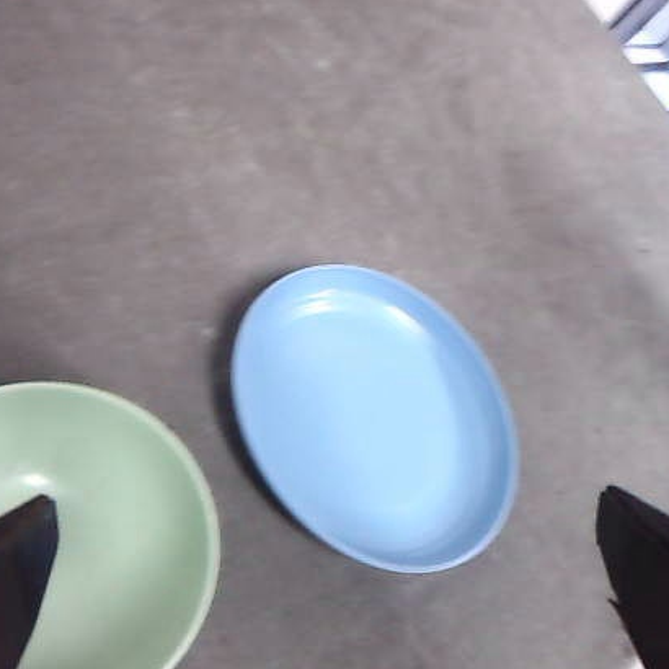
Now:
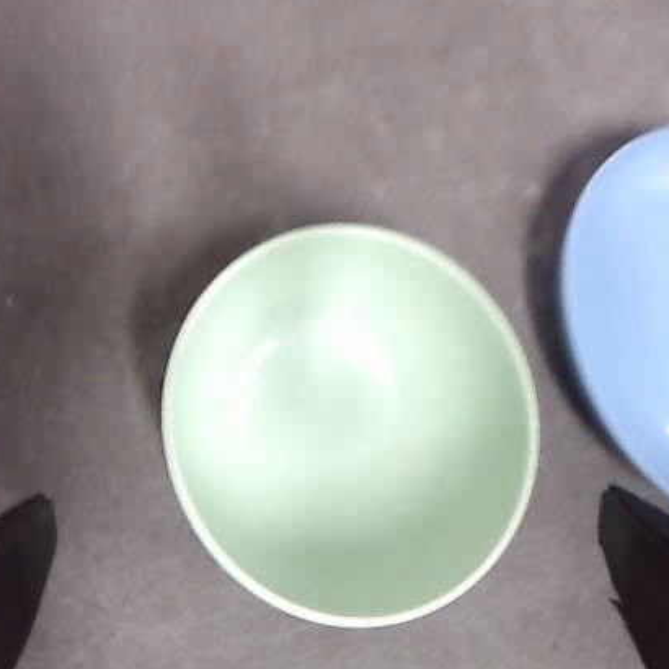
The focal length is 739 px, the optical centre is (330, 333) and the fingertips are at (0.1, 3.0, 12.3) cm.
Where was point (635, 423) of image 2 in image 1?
[320, 507]
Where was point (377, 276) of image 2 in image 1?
[63, 423]
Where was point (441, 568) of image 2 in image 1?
[147, 663]
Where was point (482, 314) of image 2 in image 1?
[163, 444]
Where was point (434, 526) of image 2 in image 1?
[143, 630]
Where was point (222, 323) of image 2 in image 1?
out of view
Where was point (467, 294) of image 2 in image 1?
[148, 428]
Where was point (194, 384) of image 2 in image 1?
out of view
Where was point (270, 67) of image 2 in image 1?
out of view
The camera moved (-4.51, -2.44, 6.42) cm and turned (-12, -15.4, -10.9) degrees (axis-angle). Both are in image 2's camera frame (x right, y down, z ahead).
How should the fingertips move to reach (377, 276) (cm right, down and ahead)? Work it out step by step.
In image 1: (63, 423)
Lens distortion: small
Corrected for the turn = (63, 423) rotated by (12, 15.4, 10.9) degrees = (274, 236)
Disparity in x = 274 - 377 = -103 px
Pixels from centre = 274 - 330 = -56 px
Depth = (focal length · move right - pixels from centre · move ahead) / disparity = (739 · (-4.51) - (-56) · 6.42) / (-103) = (-3332.89 - (-359.52)) / (-103) = -2973.37 / (-103) = 28.9 cm
Right of the camera = (x - centre x) · depth / focal length = (377 - 330) · 28.9 / 739 = 1.8 cm
Down from the camera = (y - centre y) · depth / focal length = (276 - 333) · 28.9 / 739 = -2.2 cm
From the fingertips = (right, down, depth) - fingertips = (1.8, -2.2, 28.9) - (0.1, 3.0, 12.3) = (1.7, -5.2, 16.6) cm
Between the fingers? no
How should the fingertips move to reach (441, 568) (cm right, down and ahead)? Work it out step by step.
In image 1: (147, 663)
Lens distortion: small
Corrected for the turn = (147, 663) rotated by (12, 15.4, 10.9) degrees = (315, 465)
Disparity in x = 315 - 441 = -126 px
Pixels from centre = 315 - 330 = -15 px
Depth = (focal length · move right - pixels from centre · move ahead) / disparity = (739 · (-4.51) - (-15) · 6.42) / (-126) = (-3332.89 - (-96.3)) / (-126) = -3236.59 / (-126) = 25.7 cm
Right of the camera = (x - centre x) · depth / focal length = (441 - 330) · 25.7 / 739 = 3.9 cm
Down from the camera = (y - centre y) · depth / focal length = (568 - 333) · 25.7 / 739 = 8.2 cm
From the fingertips = (right, down, depth) - fingertips = (3.9, 8.2, 25.7) - (0.1, 3.0, 12.3) = (3.8, 5.2, 13.4) cm
Between the fingers? no
